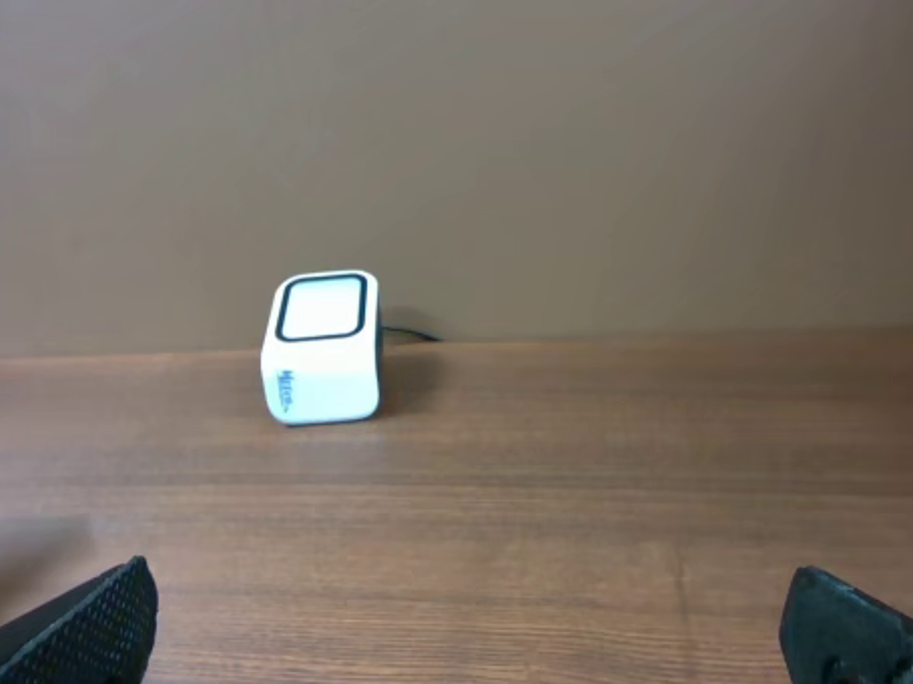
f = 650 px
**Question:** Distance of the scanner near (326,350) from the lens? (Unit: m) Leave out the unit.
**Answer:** 0.503

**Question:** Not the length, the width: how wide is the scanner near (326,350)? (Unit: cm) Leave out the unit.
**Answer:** 9.4

